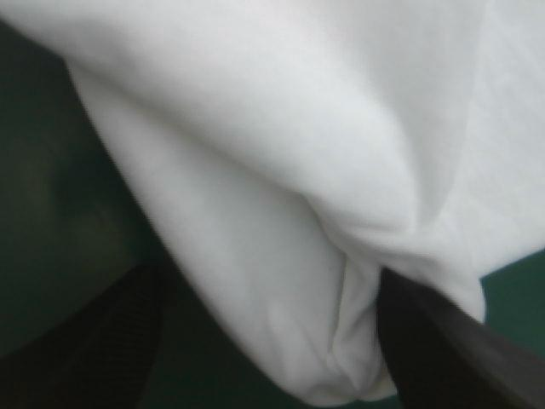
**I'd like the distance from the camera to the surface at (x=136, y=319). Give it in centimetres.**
approximately 10 centimetres

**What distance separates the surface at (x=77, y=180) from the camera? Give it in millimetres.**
approximately 114 millimetres

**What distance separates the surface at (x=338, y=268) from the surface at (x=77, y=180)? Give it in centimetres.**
approximately 8 centimetres

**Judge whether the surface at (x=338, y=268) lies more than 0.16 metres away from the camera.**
no

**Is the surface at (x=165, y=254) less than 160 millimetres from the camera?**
yes

